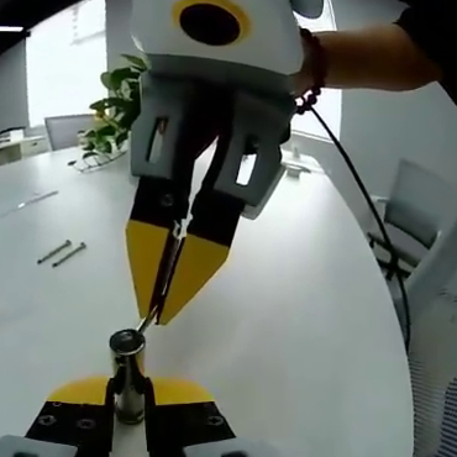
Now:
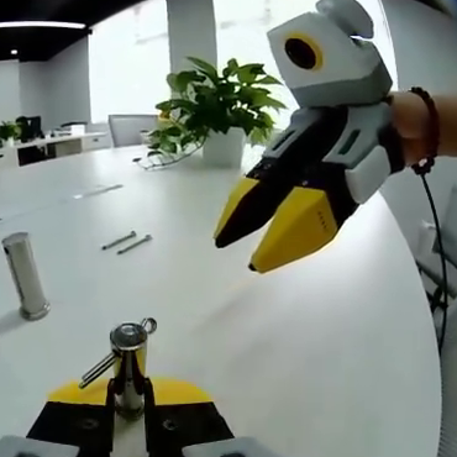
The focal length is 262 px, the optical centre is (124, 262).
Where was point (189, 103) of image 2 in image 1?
[123, 100]
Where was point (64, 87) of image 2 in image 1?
[2, 92]
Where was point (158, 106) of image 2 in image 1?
[92, 106]
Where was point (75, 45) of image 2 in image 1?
[13, 48]
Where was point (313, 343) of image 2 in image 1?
[262, 338]
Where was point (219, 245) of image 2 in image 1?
moved
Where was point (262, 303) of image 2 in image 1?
[205, 301]
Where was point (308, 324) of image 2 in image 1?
[255, 318]
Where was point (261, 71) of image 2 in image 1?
hidden
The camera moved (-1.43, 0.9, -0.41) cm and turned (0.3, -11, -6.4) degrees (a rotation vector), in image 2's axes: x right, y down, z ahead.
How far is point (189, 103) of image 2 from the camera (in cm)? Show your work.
Match in image 1: (123, 100)
Lens distortion: too large to triangulate
Depth ≈ 64.2 cm
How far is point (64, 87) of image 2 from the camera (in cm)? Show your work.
Match in image 1: (2, 92)
Lens distortion: too large to triangulate
Depth ≈ 417.5 cm
